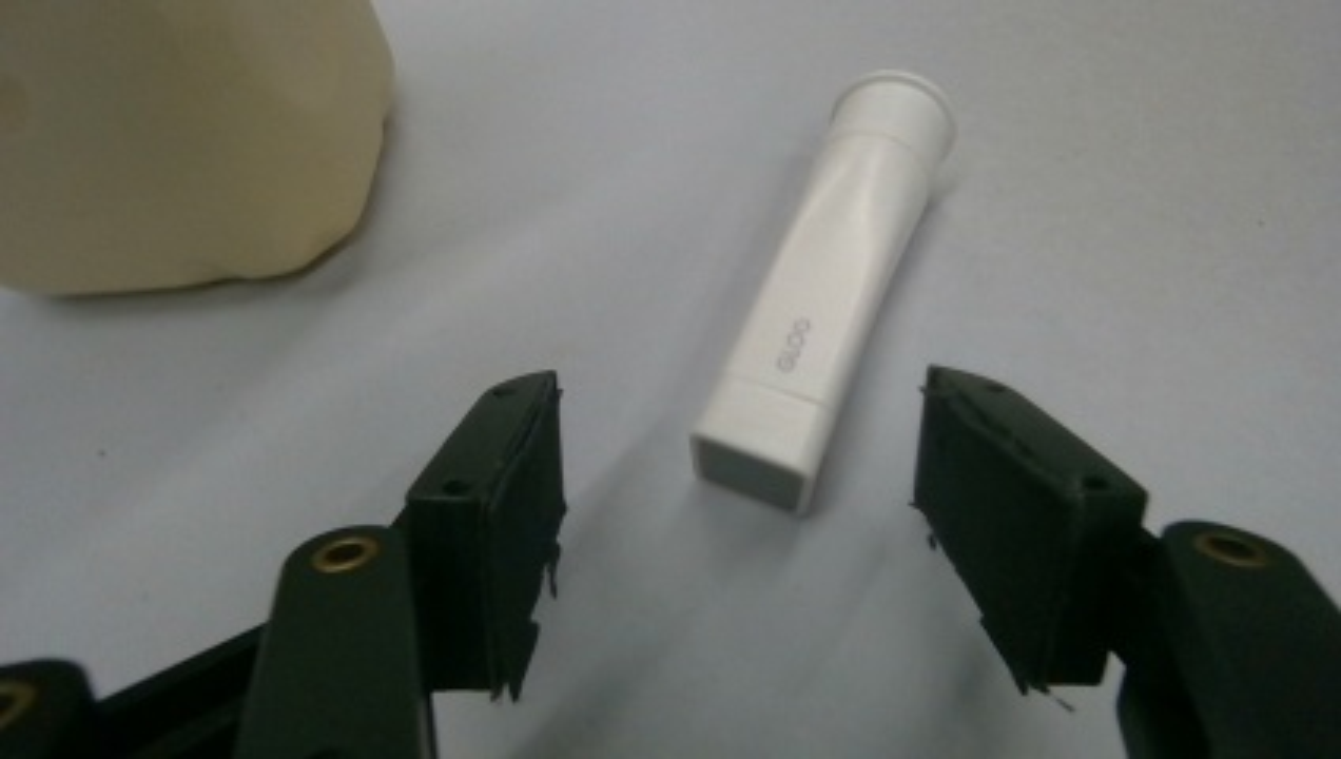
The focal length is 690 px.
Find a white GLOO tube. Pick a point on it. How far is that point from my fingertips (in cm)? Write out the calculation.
Where the fingertips would meet: at (729, 425), depth ≈ 11.4 cm
White GLOO tube: at (766, 425), depth ≈ 10.6 cm
Forward = object depth - fingertip depth = 10.6 - 11.4 = -0.8 cm
Right of the fingertips ≈ 0.5 cm
Down from the fingertips ≈ 0.0 cm
Total distance = sqrt(forward^2 + right^2 + down^2) = sqrt((-0.8)^2 + 0.5^2 + 0.0^2) = 0.9 cm
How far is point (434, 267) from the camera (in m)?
0.154
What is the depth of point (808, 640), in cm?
10.8
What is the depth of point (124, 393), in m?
0.140
